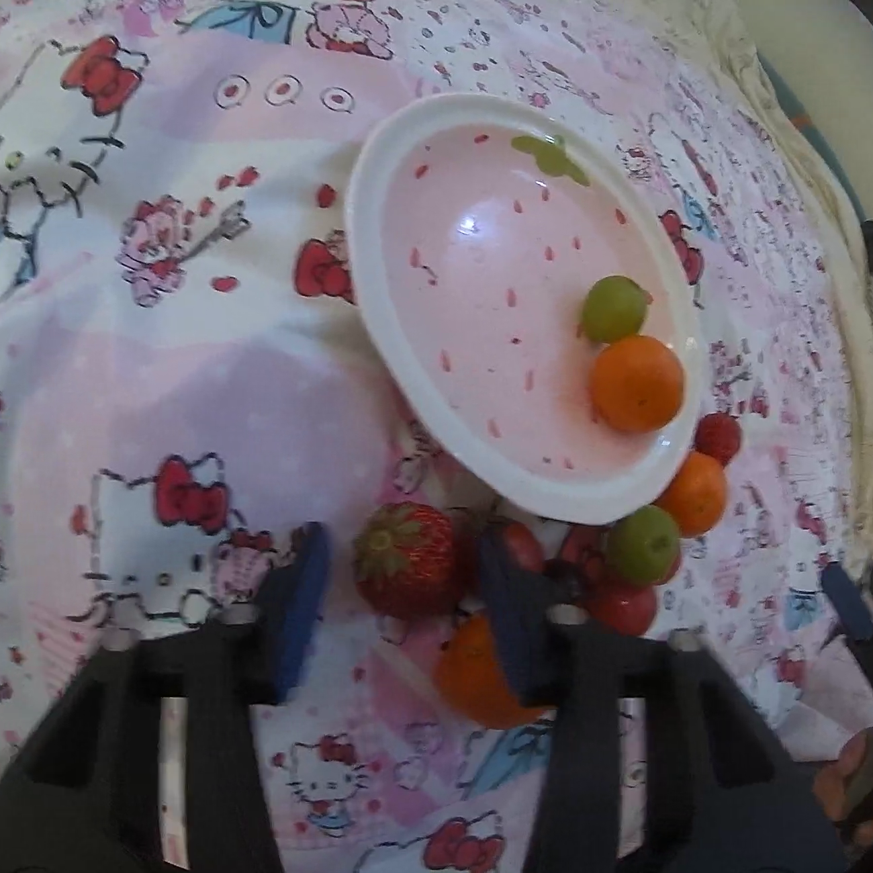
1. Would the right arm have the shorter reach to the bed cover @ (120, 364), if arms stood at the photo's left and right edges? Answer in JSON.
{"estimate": "no"}
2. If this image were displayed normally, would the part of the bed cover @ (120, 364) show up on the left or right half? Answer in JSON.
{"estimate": "left"}
